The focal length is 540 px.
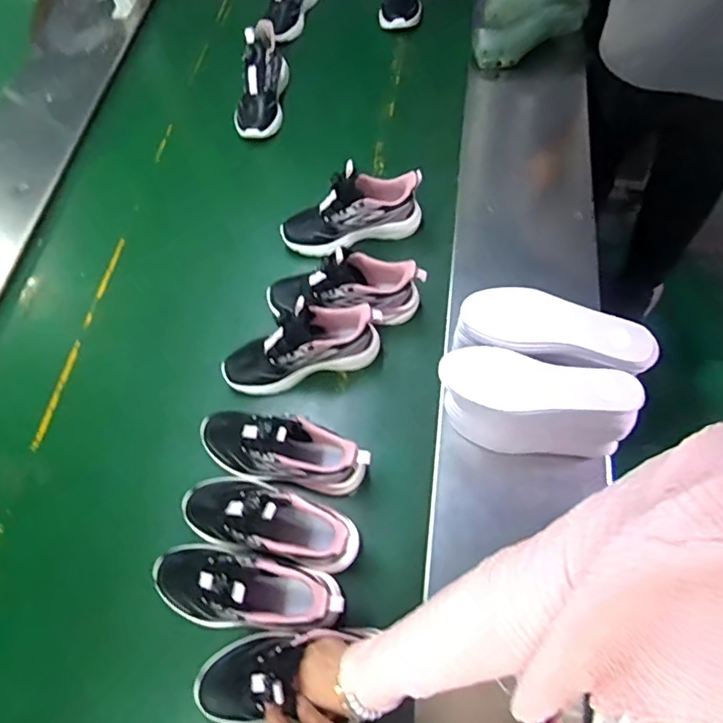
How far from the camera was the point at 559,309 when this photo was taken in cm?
66.8

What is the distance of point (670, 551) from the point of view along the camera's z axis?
0.726ft

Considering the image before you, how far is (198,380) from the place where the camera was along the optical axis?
3.112 feet

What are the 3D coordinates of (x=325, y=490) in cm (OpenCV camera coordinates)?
(-5.1, 18.1, 76.0)

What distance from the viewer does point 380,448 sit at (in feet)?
2.781

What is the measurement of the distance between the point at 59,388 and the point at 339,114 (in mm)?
748

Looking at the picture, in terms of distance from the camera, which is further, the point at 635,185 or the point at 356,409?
the point at 635,185

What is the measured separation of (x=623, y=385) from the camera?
25.09 inches

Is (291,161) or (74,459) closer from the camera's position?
(74,459)

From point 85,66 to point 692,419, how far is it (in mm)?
1670

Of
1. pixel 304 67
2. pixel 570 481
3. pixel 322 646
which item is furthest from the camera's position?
pixel 304 67

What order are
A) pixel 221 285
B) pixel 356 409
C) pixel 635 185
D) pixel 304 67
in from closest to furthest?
1. pixel 356 409
2. pixel 221 285
3. pixel 304 67
4. pixel 635 185

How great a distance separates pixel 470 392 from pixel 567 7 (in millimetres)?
850

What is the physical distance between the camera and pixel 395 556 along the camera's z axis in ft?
2.377

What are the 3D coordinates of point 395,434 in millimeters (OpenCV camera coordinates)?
(54, 116, 866)

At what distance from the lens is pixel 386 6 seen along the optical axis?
1.202 metres

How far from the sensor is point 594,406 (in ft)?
2.087

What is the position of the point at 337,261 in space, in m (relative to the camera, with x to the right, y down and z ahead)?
(-0.036, -0.146, 0.788)

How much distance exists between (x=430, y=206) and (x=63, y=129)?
2.674 ft

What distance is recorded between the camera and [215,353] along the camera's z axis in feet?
3.148

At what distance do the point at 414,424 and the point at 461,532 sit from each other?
0.215m

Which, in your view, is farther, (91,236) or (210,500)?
(91,236)

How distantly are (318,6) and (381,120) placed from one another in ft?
1.409
